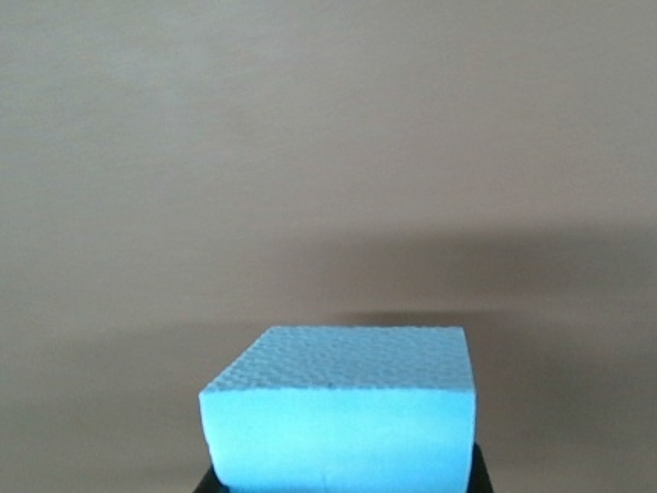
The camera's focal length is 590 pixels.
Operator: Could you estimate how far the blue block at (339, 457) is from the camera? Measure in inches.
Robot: 5.4 in
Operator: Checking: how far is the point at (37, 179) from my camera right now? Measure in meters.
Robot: 0.247 m
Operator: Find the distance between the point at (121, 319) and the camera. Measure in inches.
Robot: 10.0 in
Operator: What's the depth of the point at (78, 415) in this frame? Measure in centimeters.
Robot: 26.0 cm
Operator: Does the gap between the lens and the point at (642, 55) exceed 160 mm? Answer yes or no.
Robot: Yes
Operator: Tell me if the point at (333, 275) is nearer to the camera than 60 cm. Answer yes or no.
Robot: Yes
